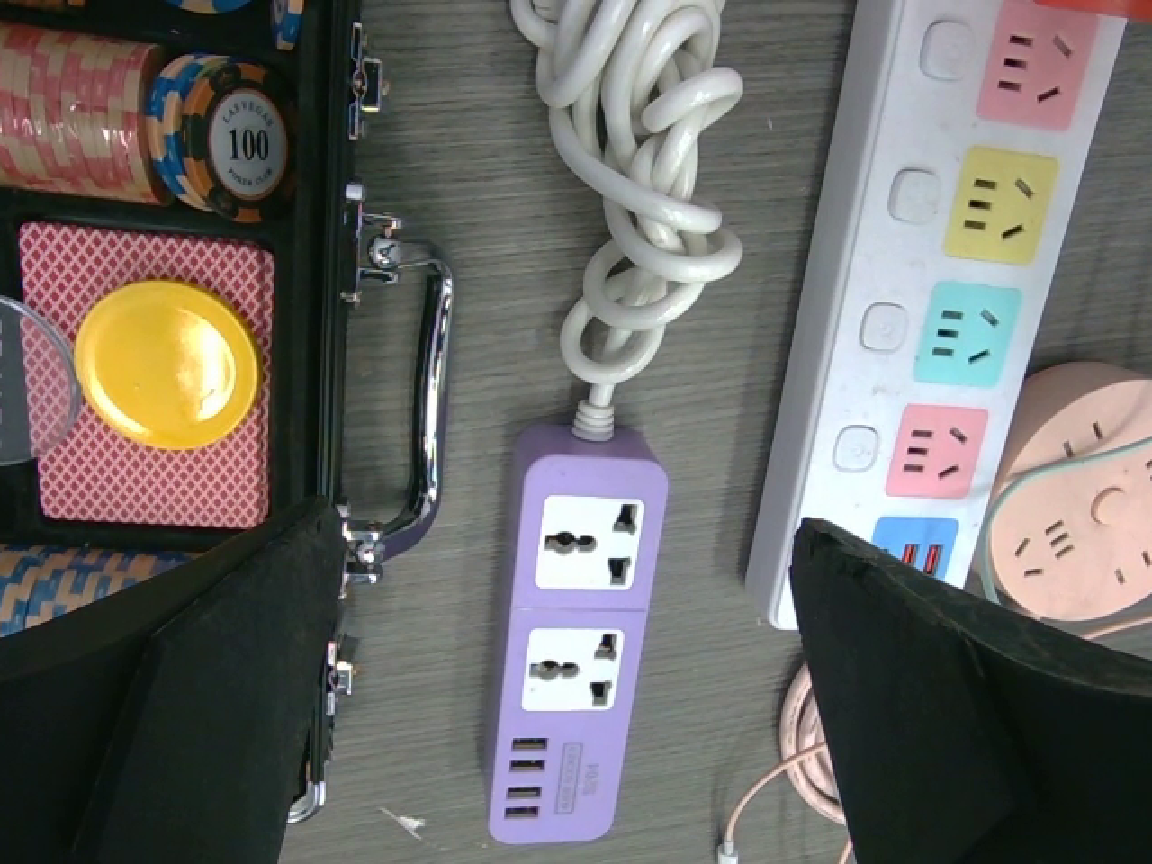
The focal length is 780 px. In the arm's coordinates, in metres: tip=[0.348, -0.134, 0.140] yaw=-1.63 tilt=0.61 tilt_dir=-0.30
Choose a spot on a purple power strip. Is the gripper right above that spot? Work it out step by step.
Purple power strip: pixel (555, 747)
Where the gripper would land: (510, 386)
Error right in the picture ≈ 0.012 m
Error up in the picture ≈ -0.131 m
Picture right, in the arm's axes = (cos(yaw), sin(yaw)) = (cos(-1.63), sin(-1.63)) = (-0.059, -0.998)
Picture up, in the arm's axes = (-sin(yaw), cos(yaw)) = (0.998, -0.059)
Move = error right × picture right + error up × picture up = 0.012 × (-0.059, -0.998) + (-0.131) × (0.998, -0.059) = (-0.131, -0.004) m
New position = tip + move = (0.348, -0.134) + (-0.131, -0.004) = (0.217, -0.138) m
Length of the move = √((-0.131)² + (-0.004)²) = 0.131 m
Lined up (within 0.02 m)? 0.131 ≥ 0.02, so no
